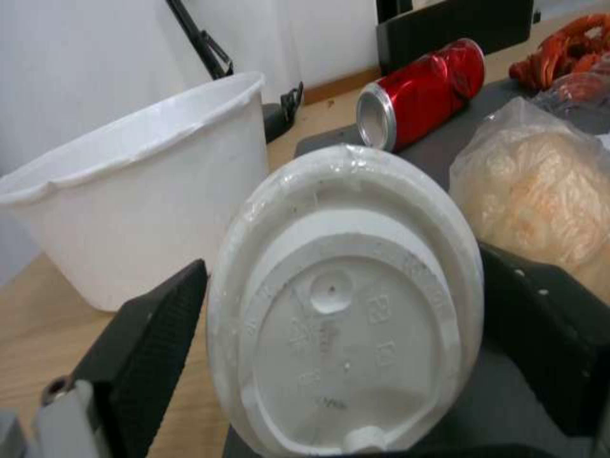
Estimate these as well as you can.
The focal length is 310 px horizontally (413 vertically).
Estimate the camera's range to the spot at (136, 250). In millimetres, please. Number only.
212

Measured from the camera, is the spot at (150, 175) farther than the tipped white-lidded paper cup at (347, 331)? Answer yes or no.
Yes

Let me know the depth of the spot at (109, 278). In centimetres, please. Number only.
22.1

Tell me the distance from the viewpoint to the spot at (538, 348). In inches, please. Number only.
3.2

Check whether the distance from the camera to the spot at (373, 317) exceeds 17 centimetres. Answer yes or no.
No

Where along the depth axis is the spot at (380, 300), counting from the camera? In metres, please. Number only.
0.087

